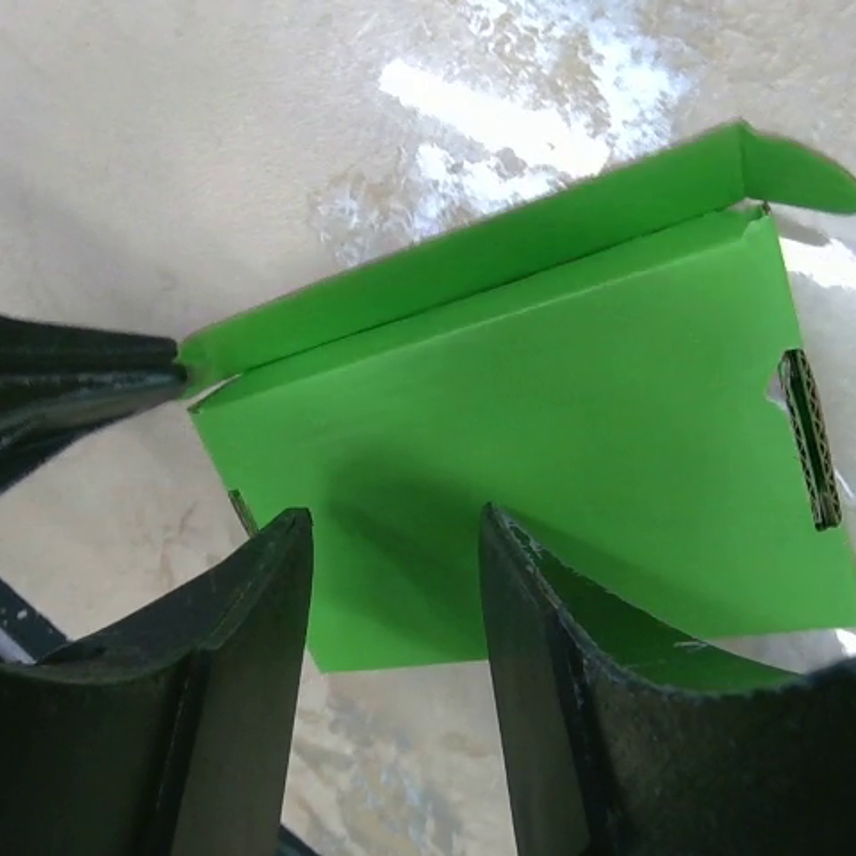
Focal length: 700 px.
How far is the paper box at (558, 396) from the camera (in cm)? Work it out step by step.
Physical span ≈ 13.0 cm
Edge pixels: (196, 429), (810, 374)
Apparent span = √((810 − 196)² + (429 − 374)²) = 616 px
Depth = focal length × physical span ÷ apparent span = 700 × 13.0 ÷ 616 = 14.8 cm
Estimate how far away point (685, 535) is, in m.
0.14
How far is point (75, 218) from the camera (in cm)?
23.6
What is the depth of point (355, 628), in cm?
17.6
